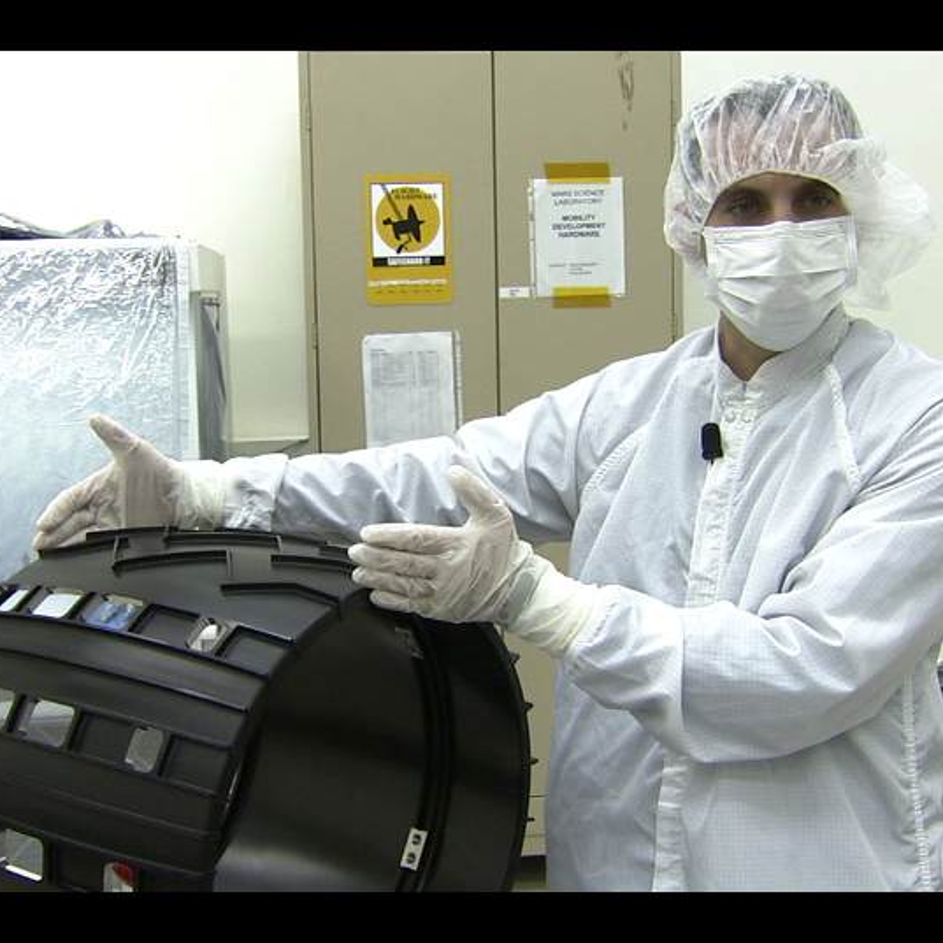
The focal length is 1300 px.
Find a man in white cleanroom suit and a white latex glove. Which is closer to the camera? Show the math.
Man in white cleanroom suit: pixel (698, 532), depth ≈ 119.1 cm
White latex glove: pixel (473, 571), depth ≈ 107.0 cm
Comparison: 107.0 < 119.1
Closer to the camera: white latex glove
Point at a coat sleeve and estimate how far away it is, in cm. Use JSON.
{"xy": [815, 611], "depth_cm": 104.3}
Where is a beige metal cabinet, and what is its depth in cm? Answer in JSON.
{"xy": [483, 234], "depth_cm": 224.5}
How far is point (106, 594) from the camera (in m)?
1.034
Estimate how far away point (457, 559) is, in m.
1.059
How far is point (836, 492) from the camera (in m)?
1.125
